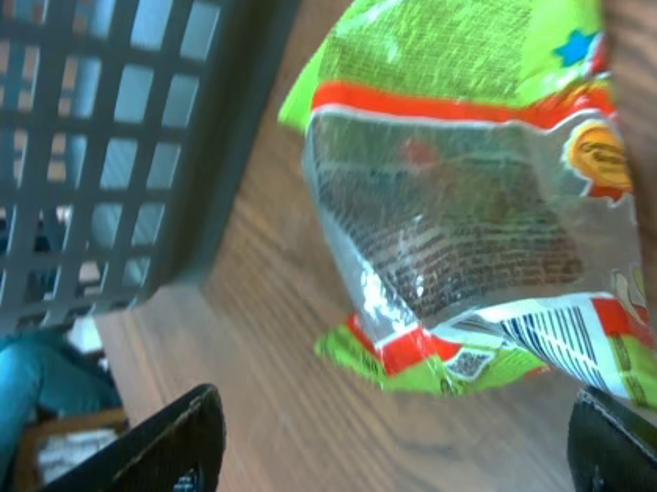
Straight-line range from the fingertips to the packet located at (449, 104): 9 cm.
